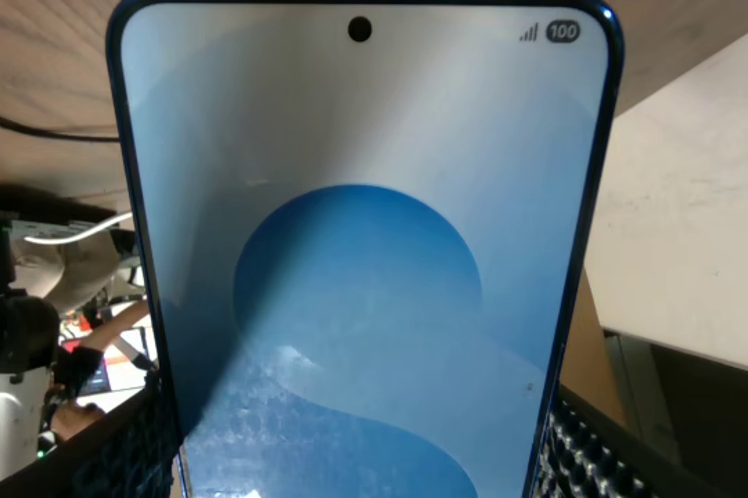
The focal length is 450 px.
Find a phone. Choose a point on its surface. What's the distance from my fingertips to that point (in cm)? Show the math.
Where the fingertips would meet: at (355, 408), depth ≈ 9.5 cm
Phone: at (363, 139), depth ≈ 7.4 cm
Ahead = object depth − fingertip depth = 7.4 − 9.5 = -2.1 cm
Right of the fingertips ≈ 0.2 cm
Down from the fingertips ≈ -5.2 cm
Total distance = √(ahead² + right² + down²) = √((-2.1)² + 0.2² + (-5.2)²) = 5.6 cm
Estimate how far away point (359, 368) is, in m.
0.09
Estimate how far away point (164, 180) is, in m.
0.08
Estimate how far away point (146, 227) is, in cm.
8.1
